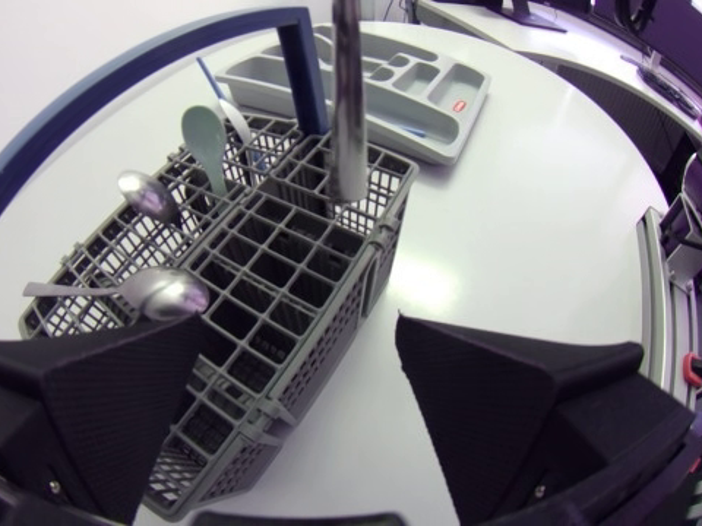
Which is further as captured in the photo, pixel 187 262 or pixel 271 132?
pixel 271 132

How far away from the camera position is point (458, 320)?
26.4cm

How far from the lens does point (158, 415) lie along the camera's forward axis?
0.07 meters

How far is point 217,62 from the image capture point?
0.56m

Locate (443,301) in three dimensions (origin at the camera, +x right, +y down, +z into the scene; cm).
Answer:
(7.9, 3.3, 27.3)

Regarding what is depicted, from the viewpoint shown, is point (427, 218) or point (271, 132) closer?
point (271, 132)

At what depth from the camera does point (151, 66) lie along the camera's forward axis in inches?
3.08

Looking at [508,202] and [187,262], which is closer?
[187,262]

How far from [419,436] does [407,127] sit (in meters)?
0.36

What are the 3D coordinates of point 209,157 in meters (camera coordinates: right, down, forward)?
(-0.078, -0.059, 0.166)

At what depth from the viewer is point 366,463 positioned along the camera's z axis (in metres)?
0.20

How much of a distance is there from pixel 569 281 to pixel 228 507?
0.35 meters

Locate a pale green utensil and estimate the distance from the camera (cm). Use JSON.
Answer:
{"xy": [205, 139], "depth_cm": 15.9}

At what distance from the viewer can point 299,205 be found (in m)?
0.18

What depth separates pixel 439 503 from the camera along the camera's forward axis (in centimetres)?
18.3

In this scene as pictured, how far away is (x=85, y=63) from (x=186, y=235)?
55.0cm

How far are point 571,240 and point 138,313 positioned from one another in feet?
1.30

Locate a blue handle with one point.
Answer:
[9,164]

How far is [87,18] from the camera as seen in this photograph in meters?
0.32
